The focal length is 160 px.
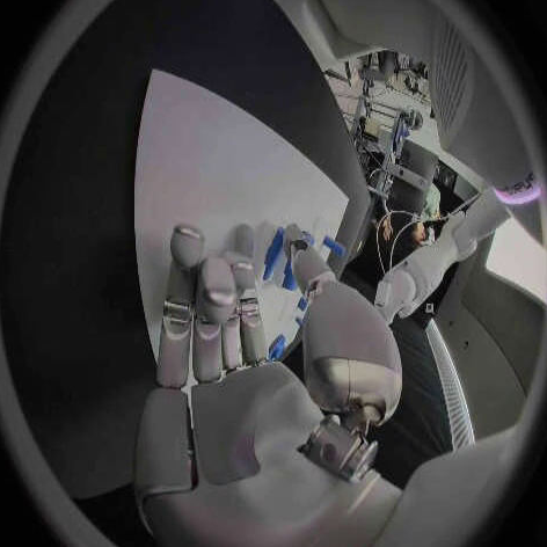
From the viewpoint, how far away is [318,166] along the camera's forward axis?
18.5cm

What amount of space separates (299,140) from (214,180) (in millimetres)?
101

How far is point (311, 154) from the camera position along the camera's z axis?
16.4 cm

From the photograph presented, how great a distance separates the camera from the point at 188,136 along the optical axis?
0.228 ft

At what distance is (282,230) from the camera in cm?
17.2

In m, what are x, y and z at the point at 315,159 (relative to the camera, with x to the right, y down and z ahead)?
(0.054, -0.117, 0.175)

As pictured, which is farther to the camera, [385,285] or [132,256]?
[385,285]

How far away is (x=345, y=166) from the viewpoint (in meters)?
0.253

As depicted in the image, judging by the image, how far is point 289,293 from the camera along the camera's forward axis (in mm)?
281

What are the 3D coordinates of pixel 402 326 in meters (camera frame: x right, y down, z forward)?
(1.746, 0.567, 1.632)

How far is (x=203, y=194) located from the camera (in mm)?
95

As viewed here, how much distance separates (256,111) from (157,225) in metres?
0.097

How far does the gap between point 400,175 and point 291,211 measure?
1257 millimetres

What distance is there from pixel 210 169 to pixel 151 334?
0.113 meters

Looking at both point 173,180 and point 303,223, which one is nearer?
point 173,180

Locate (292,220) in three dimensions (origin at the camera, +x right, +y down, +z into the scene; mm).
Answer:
(24, -53, 188)

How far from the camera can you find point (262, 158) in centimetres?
11.7

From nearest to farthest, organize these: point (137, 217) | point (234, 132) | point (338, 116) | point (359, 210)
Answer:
point (137, 217) < point (234, 132) < point (338, 116) < point (359, 210)

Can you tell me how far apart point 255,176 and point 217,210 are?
0.040 m

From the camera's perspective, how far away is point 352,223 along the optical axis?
1.556 feet

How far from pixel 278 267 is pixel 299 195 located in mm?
79

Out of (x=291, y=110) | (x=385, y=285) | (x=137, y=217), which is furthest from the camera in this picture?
(x=385, y=285)

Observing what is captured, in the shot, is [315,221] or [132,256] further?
[315,221]
